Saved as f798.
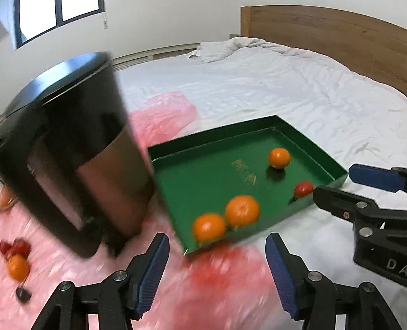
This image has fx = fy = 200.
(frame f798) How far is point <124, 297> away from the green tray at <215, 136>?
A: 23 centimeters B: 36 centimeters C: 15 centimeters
B
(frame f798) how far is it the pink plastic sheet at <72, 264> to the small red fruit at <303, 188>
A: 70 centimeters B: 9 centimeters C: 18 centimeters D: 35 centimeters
D
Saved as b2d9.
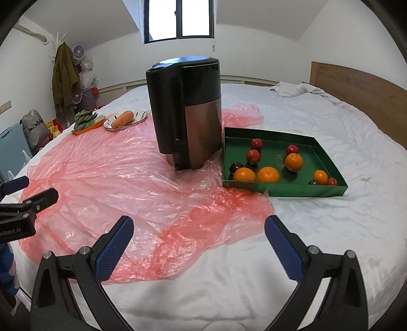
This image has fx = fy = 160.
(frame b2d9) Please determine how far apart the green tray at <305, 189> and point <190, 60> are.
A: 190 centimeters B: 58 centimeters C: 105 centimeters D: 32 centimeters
D
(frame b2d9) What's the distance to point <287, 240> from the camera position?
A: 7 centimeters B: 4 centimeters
A
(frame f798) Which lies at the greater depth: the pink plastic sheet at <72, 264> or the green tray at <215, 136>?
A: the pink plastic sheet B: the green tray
B
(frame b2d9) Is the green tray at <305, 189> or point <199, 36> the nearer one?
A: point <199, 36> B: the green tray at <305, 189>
B
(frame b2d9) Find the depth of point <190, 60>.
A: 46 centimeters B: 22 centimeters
B
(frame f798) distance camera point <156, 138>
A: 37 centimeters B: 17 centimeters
A
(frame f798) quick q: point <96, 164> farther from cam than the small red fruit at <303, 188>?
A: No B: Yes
A
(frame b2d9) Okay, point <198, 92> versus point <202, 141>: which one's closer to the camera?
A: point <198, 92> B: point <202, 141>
A
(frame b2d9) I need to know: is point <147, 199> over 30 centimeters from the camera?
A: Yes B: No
B
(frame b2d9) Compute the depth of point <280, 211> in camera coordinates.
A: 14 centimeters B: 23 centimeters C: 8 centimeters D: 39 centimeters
B
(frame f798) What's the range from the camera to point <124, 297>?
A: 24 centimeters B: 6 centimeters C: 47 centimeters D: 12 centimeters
B
